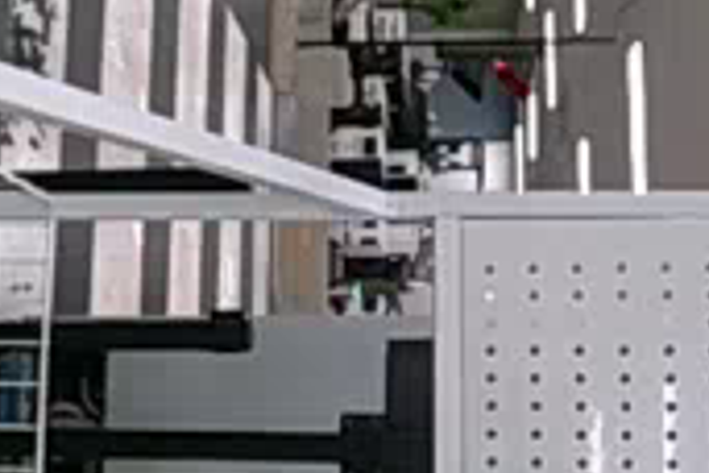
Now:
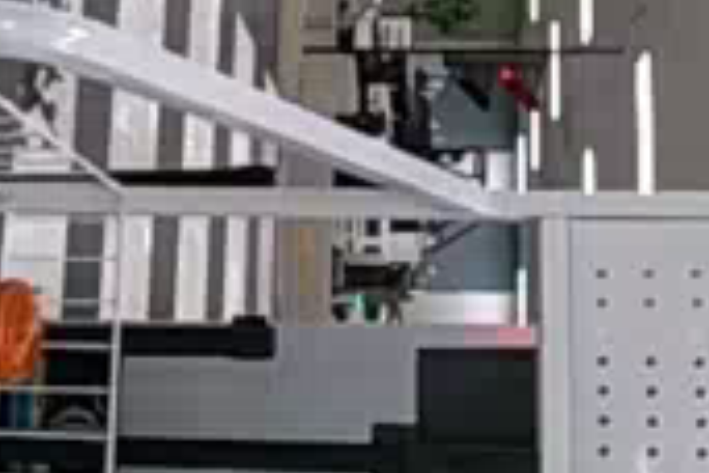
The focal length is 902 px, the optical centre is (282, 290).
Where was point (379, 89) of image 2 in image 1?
[374, 81]
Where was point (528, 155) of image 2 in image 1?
[526, 145]
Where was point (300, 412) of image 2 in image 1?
[283, 404]
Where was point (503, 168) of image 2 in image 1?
[501, 158]
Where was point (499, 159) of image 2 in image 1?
[496, 150]
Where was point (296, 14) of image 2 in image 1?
[288, 8]
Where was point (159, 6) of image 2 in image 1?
[148, 5]
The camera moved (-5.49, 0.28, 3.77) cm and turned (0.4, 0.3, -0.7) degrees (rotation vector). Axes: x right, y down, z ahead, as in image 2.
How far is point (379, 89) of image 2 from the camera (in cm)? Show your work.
Match in image 1: (374, 81)
Lens distortion: small
Without the rotation = (374, 81) rotated by (-0.4, -0.3, 0.7) degrees = (372, 89)
Shift in x = 372 - 379 = -7 px, too small to triangulate
Depth by eye ≈ 816.2 cm
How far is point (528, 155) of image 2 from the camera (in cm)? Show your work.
Match in image 1: (526, 145)
Lens distortion: small
Without the rotation = (526, 145) rotated by (-0.4, -0.3, 0.7) degrees = (522, 155)
Shift in x = 522 - 528 = -6 px, too small to triangulate
Depth by eye ≈ 790.1 cm
